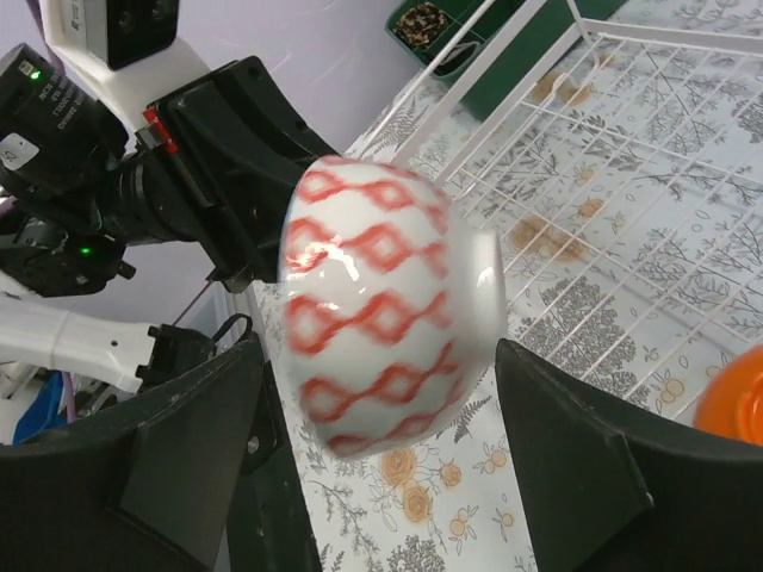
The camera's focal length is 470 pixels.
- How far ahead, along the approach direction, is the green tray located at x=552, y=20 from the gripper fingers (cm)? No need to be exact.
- 41 cm
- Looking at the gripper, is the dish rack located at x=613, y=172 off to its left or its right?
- right
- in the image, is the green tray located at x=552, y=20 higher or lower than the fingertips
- higher
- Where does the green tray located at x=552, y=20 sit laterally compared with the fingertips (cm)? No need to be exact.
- 17 cm right
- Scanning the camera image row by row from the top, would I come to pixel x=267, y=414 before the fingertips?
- no
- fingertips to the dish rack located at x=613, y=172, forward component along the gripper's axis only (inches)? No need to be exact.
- 10 in
